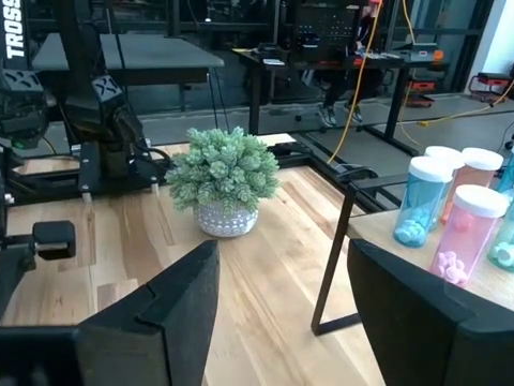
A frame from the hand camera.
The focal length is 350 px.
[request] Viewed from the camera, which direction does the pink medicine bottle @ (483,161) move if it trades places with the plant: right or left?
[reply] Left
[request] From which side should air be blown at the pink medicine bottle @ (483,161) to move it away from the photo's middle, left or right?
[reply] Left
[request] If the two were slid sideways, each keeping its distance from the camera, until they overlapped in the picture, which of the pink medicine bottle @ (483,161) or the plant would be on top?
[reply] The pink medicine bottle
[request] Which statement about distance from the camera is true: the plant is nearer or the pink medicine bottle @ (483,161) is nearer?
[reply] The pink medicine bottle is nearer
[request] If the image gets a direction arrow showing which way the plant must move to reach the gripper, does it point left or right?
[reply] Right
